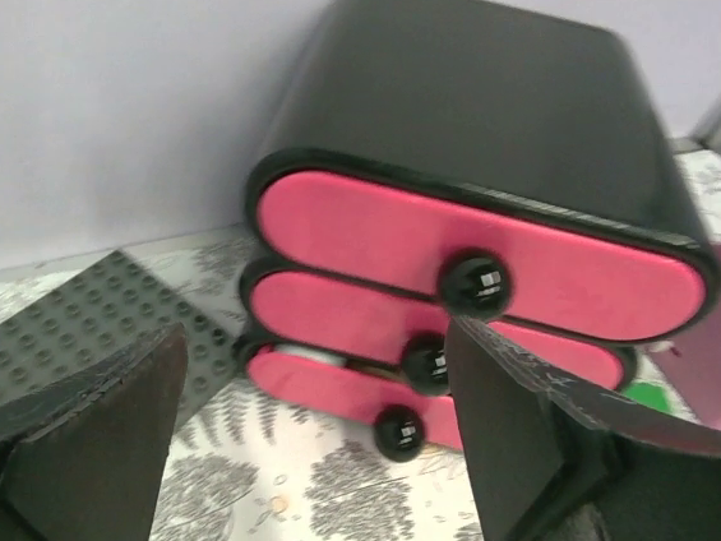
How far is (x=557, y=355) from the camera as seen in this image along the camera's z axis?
25.8 centimetres

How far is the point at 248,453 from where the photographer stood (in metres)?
0.31

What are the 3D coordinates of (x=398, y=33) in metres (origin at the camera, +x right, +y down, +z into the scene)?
(0.020, -0.123, 0.285)

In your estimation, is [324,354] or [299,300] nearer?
[299,300]

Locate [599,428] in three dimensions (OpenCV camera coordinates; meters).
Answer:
(0.032, 0.021, 0.076)

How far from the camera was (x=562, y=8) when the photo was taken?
431 mm

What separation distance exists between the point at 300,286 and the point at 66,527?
0.591 ft

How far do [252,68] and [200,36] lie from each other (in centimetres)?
4.0

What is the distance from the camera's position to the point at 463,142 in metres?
0.23

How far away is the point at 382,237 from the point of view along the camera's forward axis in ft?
0.74

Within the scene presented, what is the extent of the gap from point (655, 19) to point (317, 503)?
49.0 cm

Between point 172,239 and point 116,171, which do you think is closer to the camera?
point 116,171

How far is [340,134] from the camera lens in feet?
0.71

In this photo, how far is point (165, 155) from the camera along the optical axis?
360 mm

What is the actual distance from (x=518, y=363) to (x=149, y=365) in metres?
0.08

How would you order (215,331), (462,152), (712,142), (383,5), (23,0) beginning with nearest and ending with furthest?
(462,152)
(23,0)
(383,5)
(215,331)
(712,142)

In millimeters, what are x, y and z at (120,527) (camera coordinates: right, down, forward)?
(-44, 48, 99)

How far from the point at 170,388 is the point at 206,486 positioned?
0.19 m

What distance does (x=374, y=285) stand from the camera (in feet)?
0.81

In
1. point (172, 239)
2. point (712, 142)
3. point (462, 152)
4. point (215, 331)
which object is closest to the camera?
point (462, 152)

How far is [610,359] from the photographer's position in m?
0.26

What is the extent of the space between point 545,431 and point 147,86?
309 millimetres

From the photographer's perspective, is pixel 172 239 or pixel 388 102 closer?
pixel 388 102
